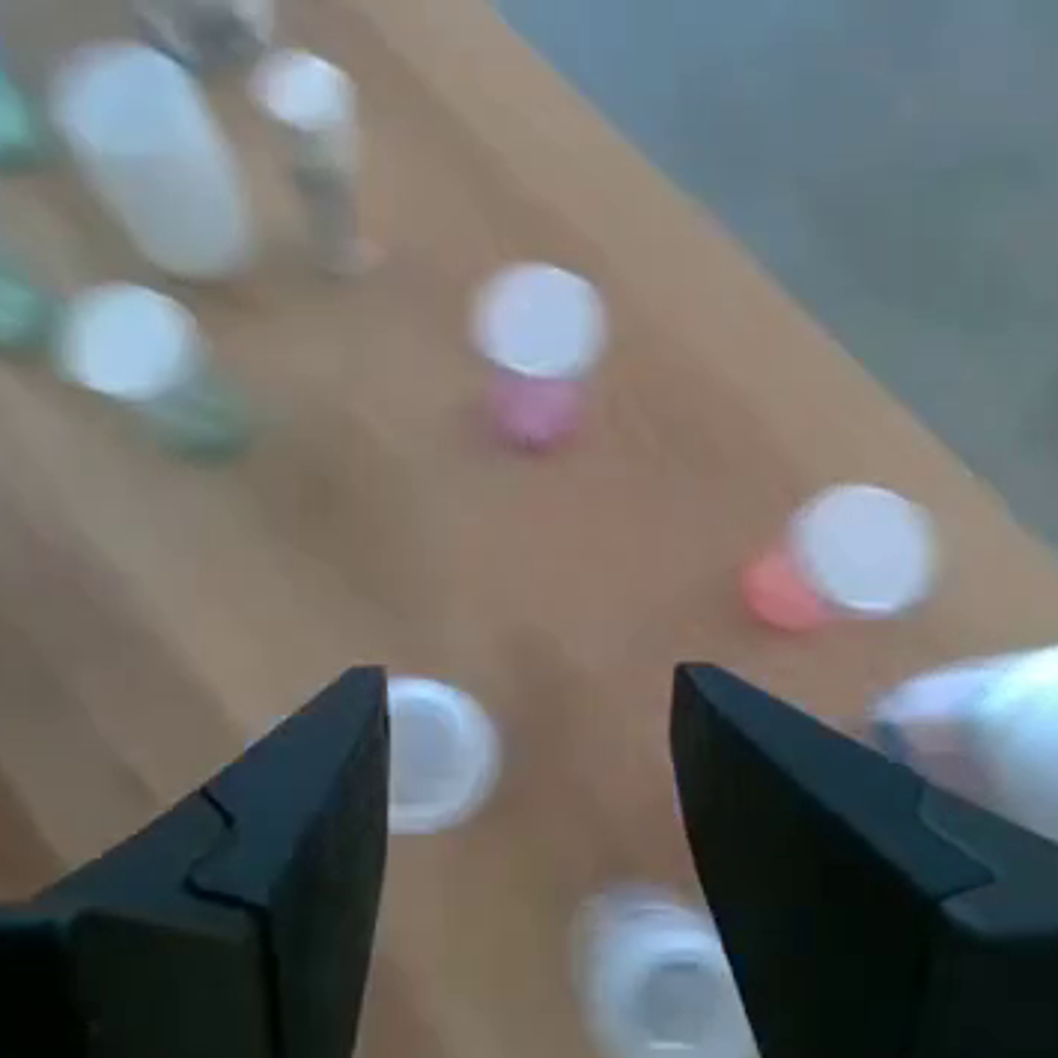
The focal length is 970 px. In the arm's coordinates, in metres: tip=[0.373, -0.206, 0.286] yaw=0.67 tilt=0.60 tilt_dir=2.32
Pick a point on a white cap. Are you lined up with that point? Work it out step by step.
White cap: at (537, 302)
Going straight down, the gripper lands at: (524, 744)
Gap right in the picture ~ 0.003 m
Gap up in the picture ~ 0.093 m
Picture right, in the arm's axes = (cos(yaw), sin(yaw)) = (cos(0.67), sin(0.67)) = (0.784, 0.621)
Picture up, in the arm's axes = (-sin(yaw), cos(yaw)) = (-0.621, 0.784)
Move = gap right * picture right + gap up * picture up = 0.003 * (0.784, 0.621) + 0.093 * (-0.621, 0.784) = (-0.055, 0.075) m
New position = tip + move = (0.373, -0.206) + (-0.055, 0.075) = (0.318, -0.131) m
Distance to move = sqrt((-0.055)**2 + 0.075**2) = 0.093 m
Lined up (within 0.02 m)? 0.093 >= 0.02, so no
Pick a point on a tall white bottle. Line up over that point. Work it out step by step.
Tall white bottle: at (132, 117)
Going straight down, the gripper lands at: (524, 744)
Gap right in the picture ~ -0.091 m
Gap up in the picture ~ 0.142 m
Picture right, in the arm's axes = (cos(yaw), sin(yaw)) = (cos(0.67), sin(0.67)) = (0.784, 0.621)
Picture up, in the arm's axes = (-sin(yaw), cos(yaw)) = (-0.621, 0.784)
Move = gap right * picture right + gap up * picture up = -0.091 * (0.784, 0.621) + 0.142 * (-0.621, 0.784) = (-0.160, 0.055) m
New position = tip + move = (0.373, -0.206) + (-0.160, 0.055) = (0.213, -0.151) m
Distance to move = sqrt((-0.160)**2 + 0.055**2) = 0.169 m
Lined up before moving (within 0.02 m)? 0.169 >= 0.02, so no
